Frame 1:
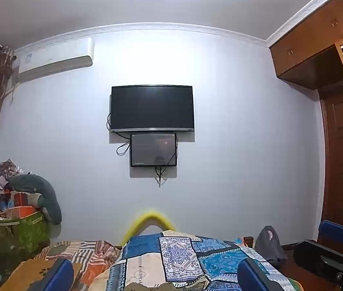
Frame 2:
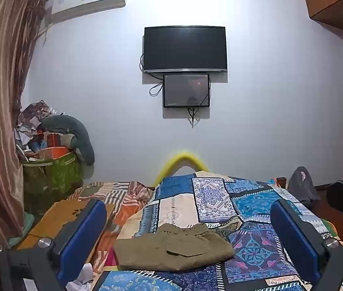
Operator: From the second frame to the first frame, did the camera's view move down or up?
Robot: up
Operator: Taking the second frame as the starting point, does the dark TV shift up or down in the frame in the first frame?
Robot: down
